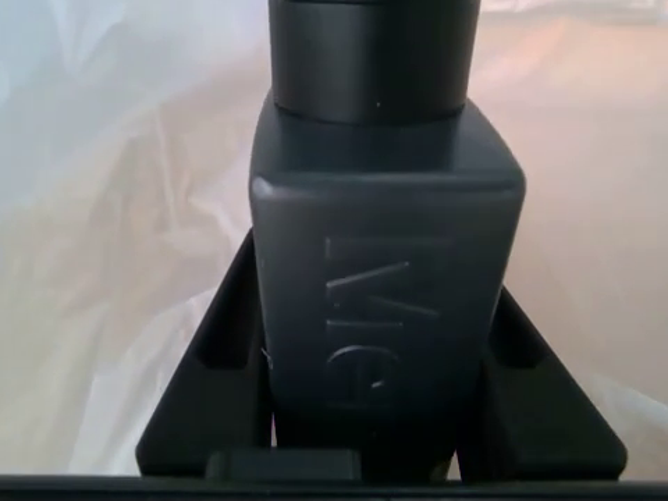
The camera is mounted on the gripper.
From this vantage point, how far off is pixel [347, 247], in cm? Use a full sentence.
Pixel [347, 247] has a depth from the camera of 6 cm.
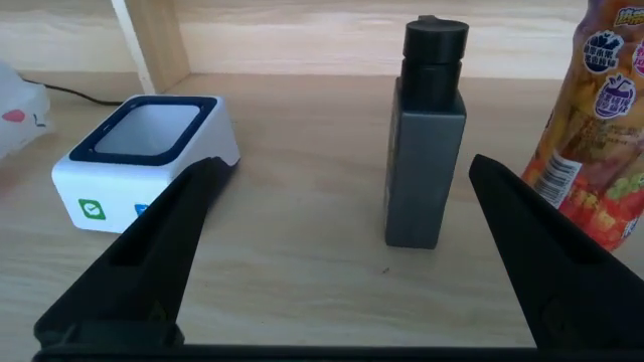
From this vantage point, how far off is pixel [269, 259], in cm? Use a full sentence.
Pixel [269, 259] has a depth from the camera of 22 cm.
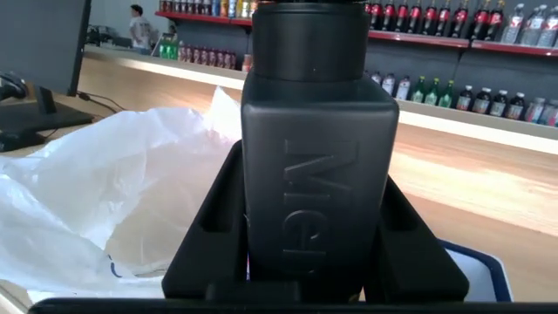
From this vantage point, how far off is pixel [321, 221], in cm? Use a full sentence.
Pixel [321, 221] has a depth from the camera of 7 cm.
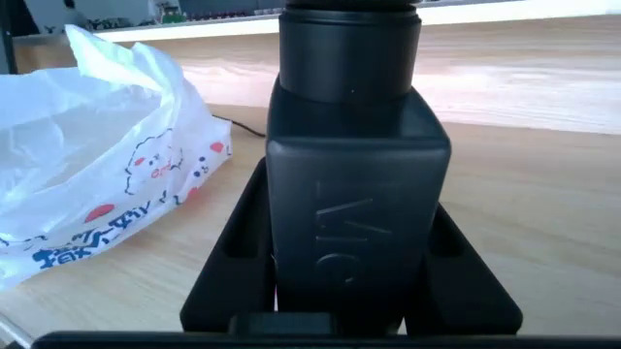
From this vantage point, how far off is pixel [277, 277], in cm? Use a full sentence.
Pixel [277, 277] has a depth from the camera of 8 cm.
